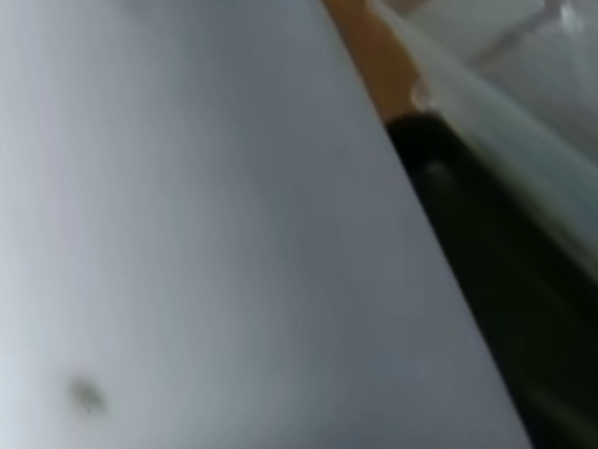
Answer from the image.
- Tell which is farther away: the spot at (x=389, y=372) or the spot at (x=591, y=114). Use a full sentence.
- Out of the spot at (x=389, y=372) and the spot at (x=591, y=114), the one further from the camera is the spot at (x=591, y=114).
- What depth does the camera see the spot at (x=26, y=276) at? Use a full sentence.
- The spot at (x=26, y=276) sits 7.4 centimetres from the camera.
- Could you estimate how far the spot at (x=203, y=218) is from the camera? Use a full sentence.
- The camera sees the spot at (x=203, y=218) at a depth of 8.2 centimetres.
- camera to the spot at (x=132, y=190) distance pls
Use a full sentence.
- The distance between the lens and the spot at (x=132, y=190) is 8.1 centimetres.
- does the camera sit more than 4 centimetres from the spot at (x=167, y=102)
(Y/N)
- Y
